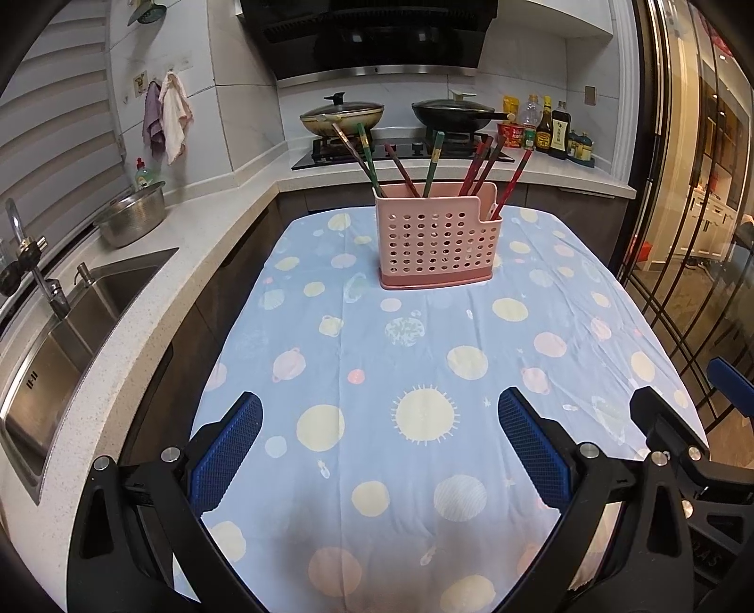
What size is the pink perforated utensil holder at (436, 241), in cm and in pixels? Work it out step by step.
Actual size ≈ 16.0 cm
Opposite edges: (437, 182), (440, 287)
Size in the image = √((440 − 437)² + (287 − 182)²) = 105 px
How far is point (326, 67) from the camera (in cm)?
91.8
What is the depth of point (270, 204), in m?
0.763
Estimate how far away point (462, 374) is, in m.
0.319
